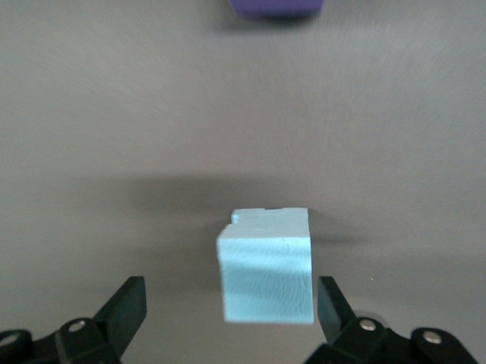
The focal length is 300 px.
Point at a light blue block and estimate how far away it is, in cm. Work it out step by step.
Position in the image: (263, 248)
Opposite edges: (220, 268), (310, 264)
Size in the image = sqrt((310 - 220)**2 + (268 - 264)**2) = 90 px
Real size ~ 5.1 cm
Distance = focal length * real size / size in the image = 300 * 5.1 / 90 = 17.0 cm
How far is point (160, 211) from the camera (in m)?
0.249
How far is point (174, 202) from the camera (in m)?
0.246
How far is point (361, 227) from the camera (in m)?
0.229
